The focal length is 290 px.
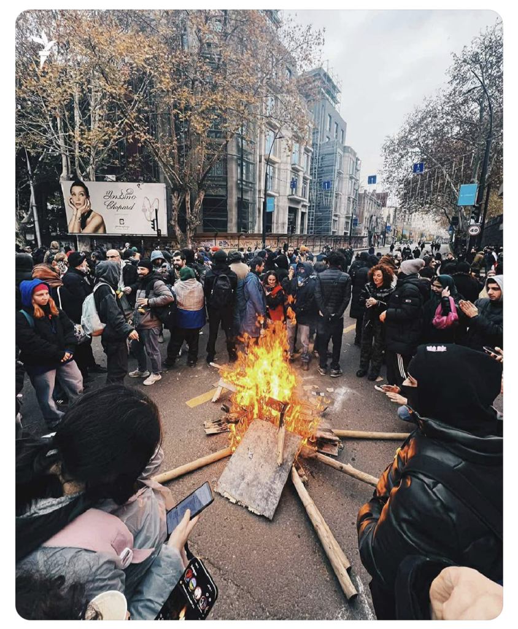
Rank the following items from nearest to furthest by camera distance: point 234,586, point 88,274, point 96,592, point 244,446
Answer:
point 96,592 → point 234,586 → point 244,446 → point 88,274

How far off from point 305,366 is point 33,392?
15.5 feet

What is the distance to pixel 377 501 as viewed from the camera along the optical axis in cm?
154

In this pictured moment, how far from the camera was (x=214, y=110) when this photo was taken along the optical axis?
14.1 m

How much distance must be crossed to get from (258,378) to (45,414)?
2663mm

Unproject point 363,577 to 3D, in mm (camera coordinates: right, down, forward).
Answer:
(779, 1954, 2127)

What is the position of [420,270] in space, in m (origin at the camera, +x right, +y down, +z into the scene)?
(2.95, -0.80, 5.23)

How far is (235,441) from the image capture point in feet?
11.1

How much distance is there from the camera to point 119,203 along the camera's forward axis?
59.3 ft

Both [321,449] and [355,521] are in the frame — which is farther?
[321,449]

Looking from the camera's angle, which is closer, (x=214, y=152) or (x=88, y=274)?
(x=88, y=274)

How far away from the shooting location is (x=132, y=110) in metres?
13.5

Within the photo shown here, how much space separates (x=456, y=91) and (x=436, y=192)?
10.1 m

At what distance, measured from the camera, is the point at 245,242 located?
21.6m

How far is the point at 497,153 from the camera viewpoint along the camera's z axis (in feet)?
40.0

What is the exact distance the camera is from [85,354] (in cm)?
502

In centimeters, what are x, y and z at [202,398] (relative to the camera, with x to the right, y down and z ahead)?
(-89, 132, 451)

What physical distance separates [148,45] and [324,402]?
46.4ft

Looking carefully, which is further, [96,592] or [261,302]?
[261,302]

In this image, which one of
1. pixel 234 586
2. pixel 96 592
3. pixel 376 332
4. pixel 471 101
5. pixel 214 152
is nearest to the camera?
pixel 96 592

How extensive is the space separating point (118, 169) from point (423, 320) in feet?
83.0

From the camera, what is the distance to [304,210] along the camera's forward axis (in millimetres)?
46625

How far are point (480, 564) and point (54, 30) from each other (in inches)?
273
